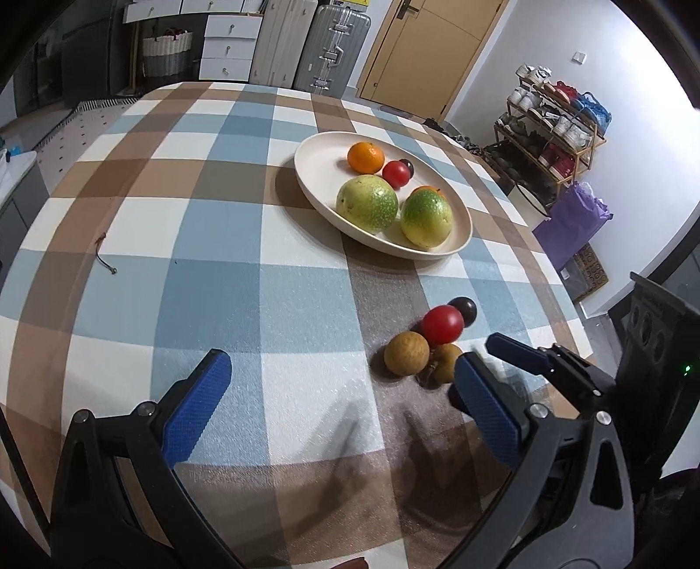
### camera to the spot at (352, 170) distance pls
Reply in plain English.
Relative to the camera, the spot at (352, 170) sits at a depth of 28.9 cm.

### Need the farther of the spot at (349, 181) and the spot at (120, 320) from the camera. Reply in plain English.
For the spot at (349, 181) versus the spot at (120, 320), the deeper object is the spot at (349, 181).

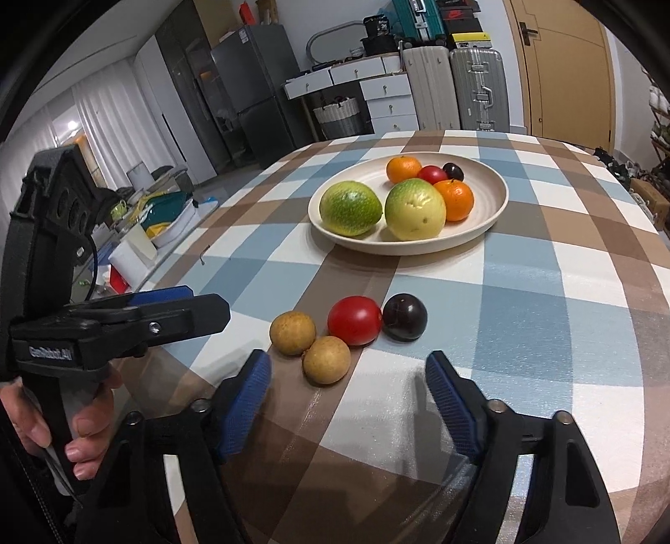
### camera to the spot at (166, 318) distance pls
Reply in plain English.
Relative to the camera, the spot at (166, 318) sits at a depth of 8.8 cm.

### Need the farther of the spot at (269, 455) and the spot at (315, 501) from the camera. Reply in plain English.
For the spot at (269, 455) versus the spot at (315, 501), the deeper object is the spot at (269, 455).

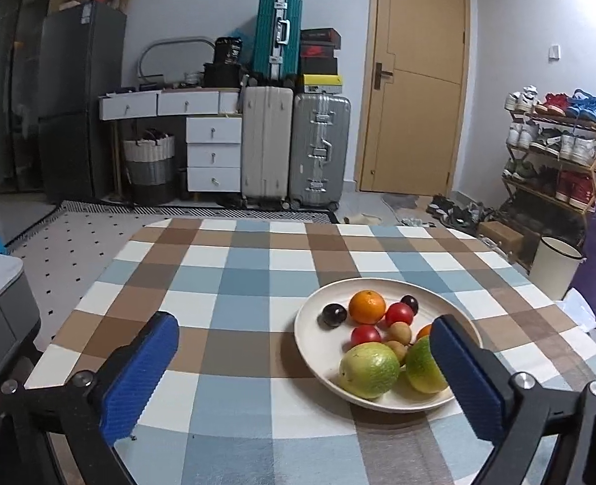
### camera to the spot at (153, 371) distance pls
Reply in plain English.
Relative to the camera, the spot at (153, 371) sits at a depth of 8.6 cm.

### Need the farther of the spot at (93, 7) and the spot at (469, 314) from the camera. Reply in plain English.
For the spot at (93, 7) versus the spot at (469, 314), the deeper object is the spot at (93, 7).

